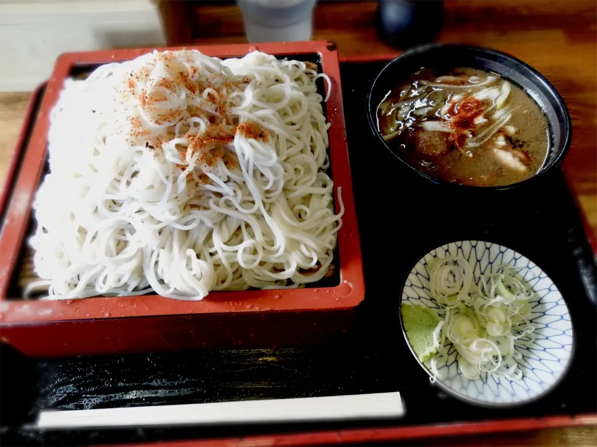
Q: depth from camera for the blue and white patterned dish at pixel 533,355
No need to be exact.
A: 13 inches
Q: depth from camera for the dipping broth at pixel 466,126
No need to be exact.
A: 16 inches
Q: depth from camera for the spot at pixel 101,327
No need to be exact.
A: 13 inches
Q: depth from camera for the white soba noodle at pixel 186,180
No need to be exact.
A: 13 inches
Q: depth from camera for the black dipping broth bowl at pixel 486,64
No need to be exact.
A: 16 inches
